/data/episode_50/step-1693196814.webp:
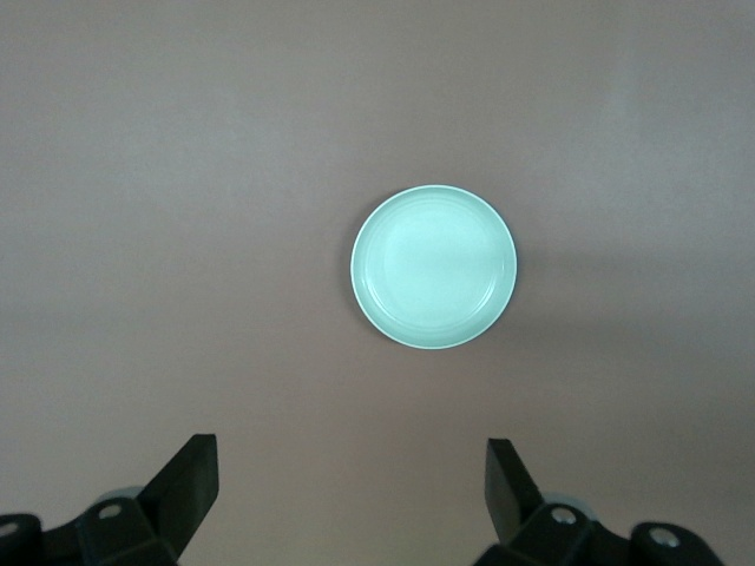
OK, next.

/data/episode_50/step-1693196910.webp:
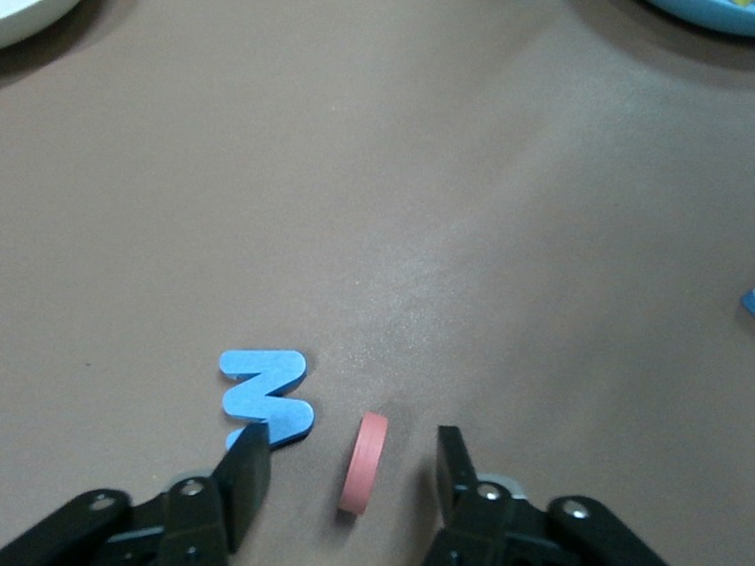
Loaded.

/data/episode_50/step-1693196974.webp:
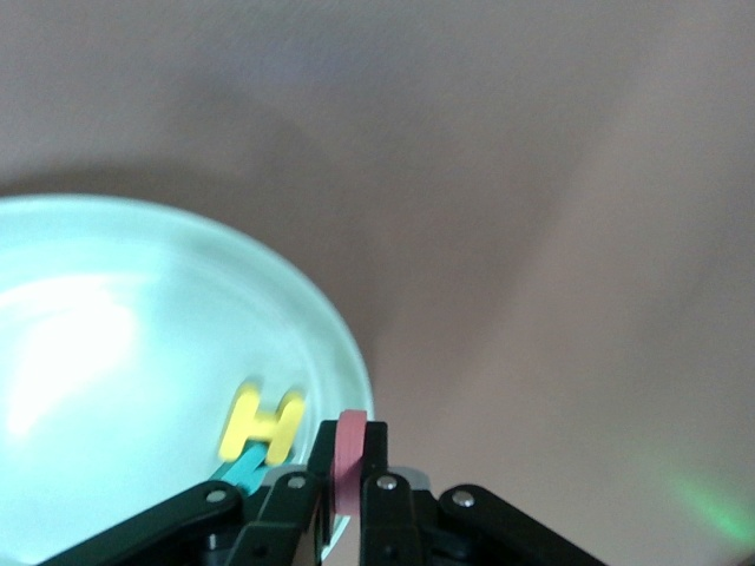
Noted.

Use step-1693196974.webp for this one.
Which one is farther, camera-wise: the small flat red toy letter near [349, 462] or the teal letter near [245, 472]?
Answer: The teal letter.
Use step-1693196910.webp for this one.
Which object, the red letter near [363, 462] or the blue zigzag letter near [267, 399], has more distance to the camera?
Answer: The blue zigzag letter.
